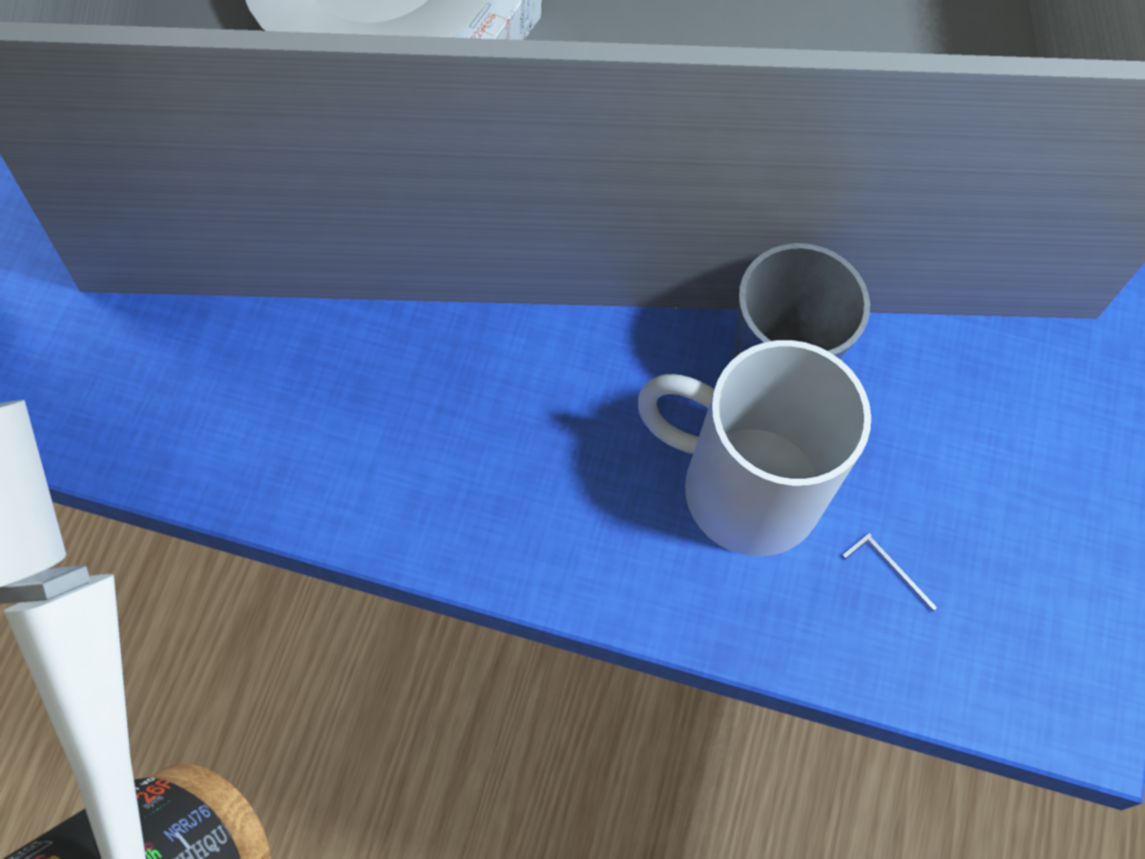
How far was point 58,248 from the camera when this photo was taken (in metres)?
0.732

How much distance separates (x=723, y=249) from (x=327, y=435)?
24.2 cm

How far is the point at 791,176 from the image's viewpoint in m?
0.667

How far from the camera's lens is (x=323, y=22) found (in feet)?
2.696

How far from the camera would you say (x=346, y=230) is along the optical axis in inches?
28.12

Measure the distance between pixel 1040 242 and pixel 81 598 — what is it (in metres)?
0.531

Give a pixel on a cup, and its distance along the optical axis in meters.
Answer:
(801,300), 0.745 meters

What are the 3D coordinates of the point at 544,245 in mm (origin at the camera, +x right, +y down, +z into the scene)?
(-15, -100, 728)

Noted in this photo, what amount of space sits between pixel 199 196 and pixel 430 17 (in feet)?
0.689

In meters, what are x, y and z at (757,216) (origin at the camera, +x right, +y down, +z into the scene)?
(0.097, -0.112, 0.700)

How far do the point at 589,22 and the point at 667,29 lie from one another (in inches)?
2.01

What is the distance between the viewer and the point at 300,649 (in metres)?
1.398

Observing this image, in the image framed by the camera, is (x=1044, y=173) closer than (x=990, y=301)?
Yes

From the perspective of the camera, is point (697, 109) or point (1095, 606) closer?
point (697, 109)

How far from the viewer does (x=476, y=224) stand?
0.709 meters

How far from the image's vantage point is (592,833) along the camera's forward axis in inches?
52.64

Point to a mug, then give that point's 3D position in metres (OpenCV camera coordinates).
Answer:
[774,429], at (0.113, 0.000, 0.753)

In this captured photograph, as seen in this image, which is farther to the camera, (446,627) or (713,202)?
(446,627)

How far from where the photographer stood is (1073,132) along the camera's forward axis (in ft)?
2.078
